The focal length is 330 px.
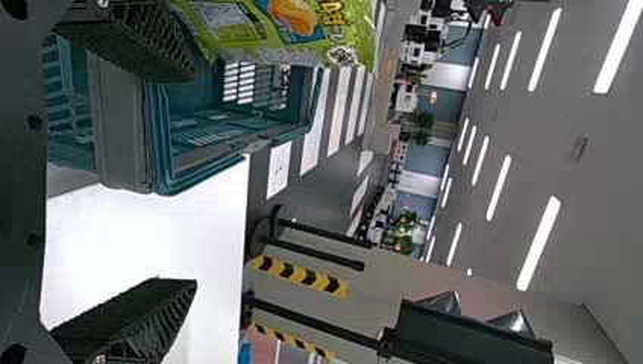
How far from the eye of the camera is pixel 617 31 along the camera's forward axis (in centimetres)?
319.5

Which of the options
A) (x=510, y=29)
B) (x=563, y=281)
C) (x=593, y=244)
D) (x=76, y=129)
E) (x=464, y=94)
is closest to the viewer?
(x=76, y=129)

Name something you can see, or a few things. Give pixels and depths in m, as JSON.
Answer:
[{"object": "green bag", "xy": [258, 35], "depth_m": 0.354}]

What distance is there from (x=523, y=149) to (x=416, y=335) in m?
4.61

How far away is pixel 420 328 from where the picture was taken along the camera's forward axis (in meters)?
1.66

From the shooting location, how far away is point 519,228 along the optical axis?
4542 mm

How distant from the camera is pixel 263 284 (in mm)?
2760

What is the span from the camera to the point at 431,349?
1625 mm

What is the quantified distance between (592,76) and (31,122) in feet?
15.46

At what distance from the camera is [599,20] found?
369.9 cm

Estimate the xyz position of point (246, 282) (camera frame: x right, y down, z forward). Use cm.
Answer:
(-60.8, 83.0, 265.7)

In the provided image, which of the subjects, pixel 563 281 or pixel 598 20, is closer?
pixel 563 281

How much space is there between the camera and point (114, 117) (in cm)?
18.8

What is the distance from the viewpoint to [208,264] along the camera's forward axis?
1.943 feet

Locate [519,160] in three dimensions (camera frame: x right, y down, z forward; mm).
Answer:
(3167, -329, 5235)

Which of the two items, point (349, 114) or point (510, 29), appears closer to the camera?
point (349, 114)

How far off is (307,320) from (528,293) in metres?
2.15

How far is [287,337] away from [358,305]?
0.71m
